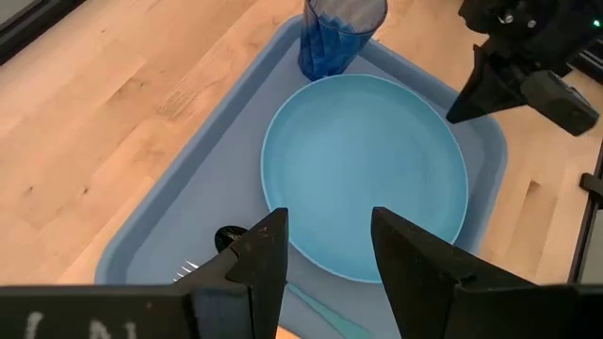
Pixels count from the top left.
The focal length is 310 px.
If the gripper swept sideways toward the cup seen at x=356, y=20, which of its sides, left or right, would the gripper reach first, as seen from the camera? Left.
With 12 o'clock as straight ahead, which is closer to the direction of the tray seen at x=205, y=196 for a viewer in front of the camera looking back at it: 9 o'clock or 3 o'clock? 3 o'clock.
